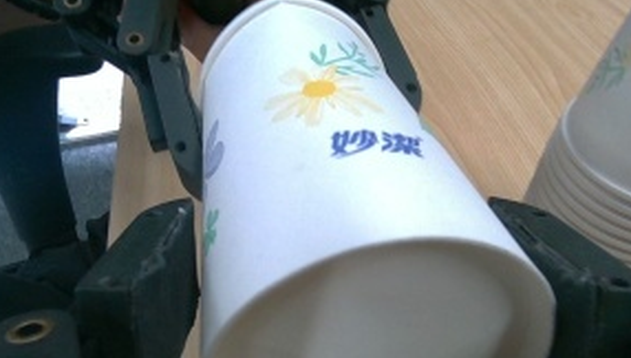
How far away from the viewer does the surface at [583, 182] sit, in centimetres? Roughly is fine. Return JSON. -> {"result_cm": 18}
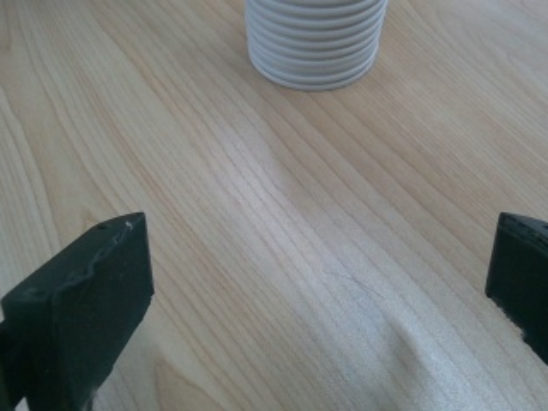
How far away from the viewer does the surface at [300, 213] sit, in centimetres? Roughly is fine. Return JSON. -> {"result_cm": 16}
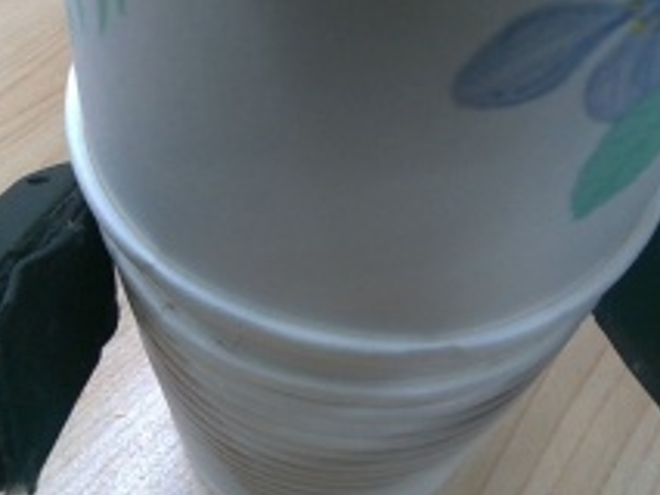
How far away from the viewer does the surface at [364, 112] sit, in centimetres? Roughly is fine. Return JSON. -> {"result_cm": 4}
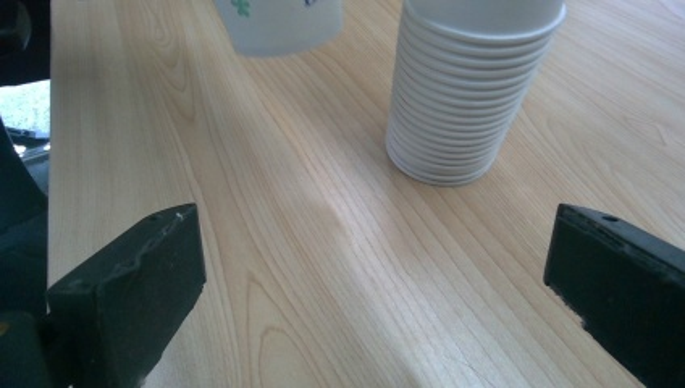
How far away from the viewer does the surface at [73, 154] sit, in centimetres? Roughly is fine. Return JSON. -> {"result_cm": 25}
